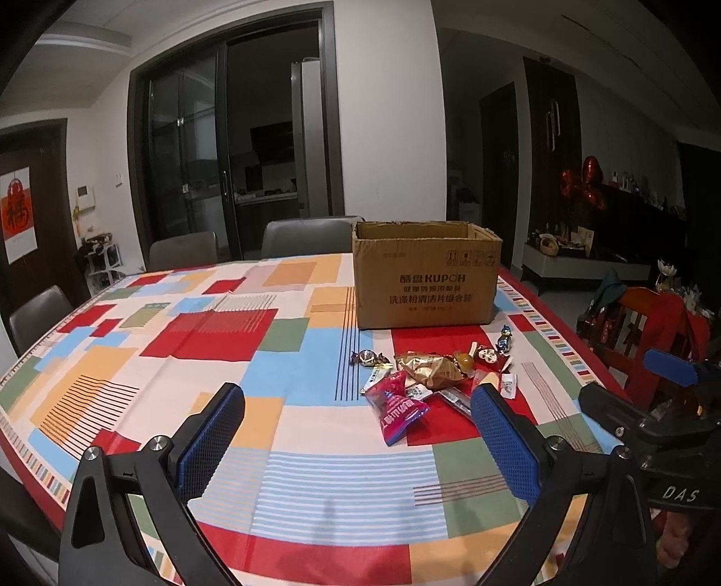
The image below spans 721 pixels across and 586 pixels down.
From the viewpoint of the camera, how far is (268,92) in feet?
9.000

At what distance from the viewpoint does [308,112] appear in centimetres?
140.5

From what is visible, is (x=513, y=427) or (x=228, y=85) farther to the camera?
(x=228, y=85)

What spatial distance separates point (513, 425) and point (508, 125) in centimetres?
329.7

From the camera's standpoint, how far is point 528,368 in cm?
33.7

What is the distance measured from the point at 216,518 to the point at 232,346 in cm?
29.8

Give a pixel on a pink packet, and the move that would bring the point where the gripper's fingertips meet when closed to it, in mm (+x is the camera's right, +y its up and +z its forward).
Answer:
(397,408), offset (41, -69, 137)

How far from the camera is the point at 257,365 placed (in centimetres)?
38.6

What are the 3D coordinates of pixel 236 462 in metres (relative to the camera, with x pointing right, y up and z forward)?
(-0.126, -0.162, 0.236)

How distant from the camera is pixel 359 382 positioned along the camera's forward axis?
0.349 metres

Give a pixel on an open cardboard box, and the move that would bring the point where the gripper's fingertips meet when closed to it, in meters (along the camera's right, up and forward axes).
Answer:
(426, 280), offset (0.106, 0.075, 0.281)

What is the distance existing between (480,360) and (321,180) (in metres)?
1.511

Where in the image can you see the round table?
[135,361]

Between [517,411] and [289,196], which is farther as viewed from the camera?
[289,196]

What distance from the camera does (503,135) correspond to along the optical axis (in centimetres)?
234.9

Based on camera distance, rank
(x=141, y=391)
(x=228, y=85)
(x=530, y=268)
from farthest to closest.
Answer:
(x=530, y=268)
(x=228, y=85)
(x=141, y=391)

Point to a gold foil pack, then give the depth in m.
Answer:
(431, 368), 0.314 m

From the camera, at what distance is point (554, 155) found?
1.822m

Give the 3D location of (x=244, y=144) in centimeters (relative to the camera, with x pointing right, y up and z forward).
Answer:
(-154.9, 223.4, 310.9)

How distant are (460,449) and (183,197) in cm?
208.3

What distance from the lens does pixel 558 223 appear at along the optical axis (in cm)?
212.5
